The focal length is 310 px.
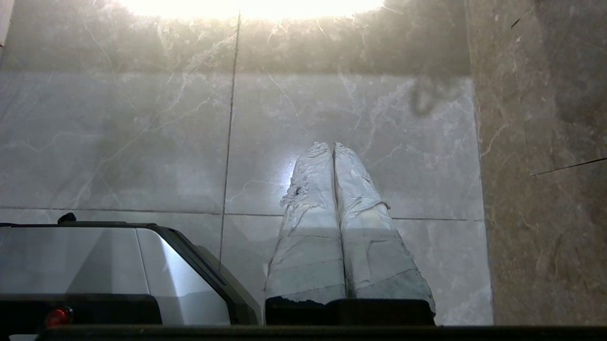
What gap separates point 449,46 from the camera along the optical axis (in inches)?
29.49

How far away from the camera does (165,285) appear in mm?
411

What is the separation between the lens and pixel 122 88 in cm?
73.3

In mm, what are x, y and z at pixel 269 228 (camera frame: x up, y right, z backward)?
(-125, -77, -668)

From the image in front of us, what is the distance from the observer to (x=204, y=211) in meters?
0.677

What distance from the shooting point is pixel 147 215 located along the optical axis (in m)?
0.674

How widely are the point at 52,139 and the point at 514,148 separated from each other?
39.38 inches

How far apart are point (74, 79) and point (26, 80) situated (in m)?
0.117

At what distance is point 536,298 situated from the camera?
0.520 meters

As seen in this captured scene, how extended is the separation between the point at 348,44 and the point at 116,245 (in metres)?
0.647

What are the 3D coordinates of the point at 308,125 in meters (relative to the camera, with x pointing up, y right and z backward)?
(0.107, 0.008, -0.713)

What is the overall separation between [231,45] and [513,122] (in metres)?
0.643

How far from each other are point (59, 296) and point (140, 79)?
1.687ft

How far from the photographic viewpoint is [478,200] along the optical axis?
0.674 meters

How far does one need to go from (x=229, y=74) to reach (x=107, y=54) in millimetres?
311

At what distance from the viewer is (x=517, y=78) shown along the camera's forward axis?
572 millimetres

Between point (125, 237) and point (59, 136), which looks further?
point (59, 136)

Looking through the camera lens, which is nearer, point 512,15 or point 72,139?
point 512,15

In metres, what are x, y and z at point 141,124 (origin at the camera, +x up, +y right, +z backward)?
(0.110, -0.385, -0.716)

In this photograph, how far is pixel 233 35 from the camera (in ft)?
2.493

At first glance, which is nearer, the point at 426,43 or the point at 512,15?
the point at 512,15

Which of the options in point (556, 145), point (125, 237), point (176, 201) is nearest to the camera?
point (125, 237)

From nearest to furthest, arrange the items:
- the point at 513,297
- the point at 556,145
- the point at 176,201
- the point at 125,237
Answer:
the point at 125,237 → the point at 556,145 → the point at 513,297 → the point at 176,201
